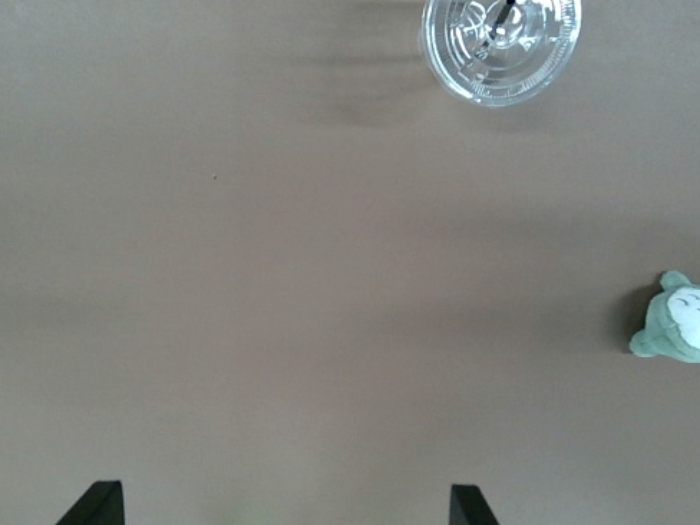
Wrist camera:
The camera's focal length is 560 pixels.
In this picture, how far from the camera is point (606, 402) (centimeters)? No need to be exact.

62 centimeters

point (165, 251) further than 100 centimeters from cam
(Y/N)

N

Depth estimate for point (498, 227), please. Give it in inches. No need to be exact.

22 inches

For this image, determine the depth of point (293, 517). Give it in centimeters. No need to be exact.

65 centimeters

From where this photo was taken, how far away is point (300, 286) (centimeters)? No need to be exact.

56 centimeters

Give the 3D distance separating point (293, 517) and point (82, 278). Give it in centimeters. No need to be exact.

37 centimeters

